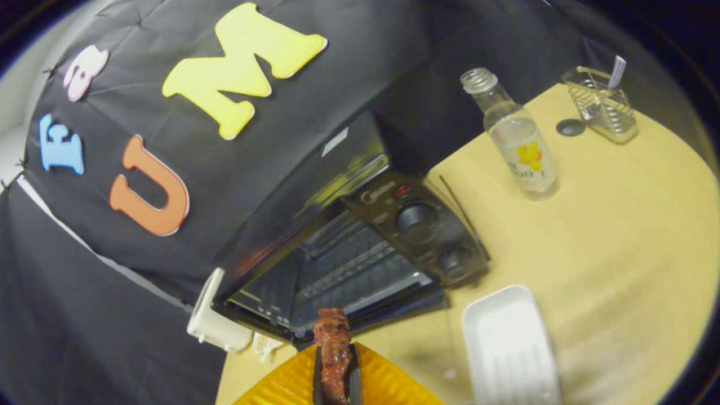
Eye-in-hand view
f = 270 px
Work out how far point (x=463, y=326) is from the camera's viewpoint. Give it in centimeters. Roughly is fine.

around 24 cm

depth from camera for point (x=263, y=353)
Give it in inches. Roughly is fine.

around 18 in

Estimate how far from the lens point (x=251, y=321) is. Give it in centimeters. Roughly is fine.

around 31 cm

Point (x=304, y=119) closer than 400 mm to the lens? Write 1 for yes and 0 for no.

0

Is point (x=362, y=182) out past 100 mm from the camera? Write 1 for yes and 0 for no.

1

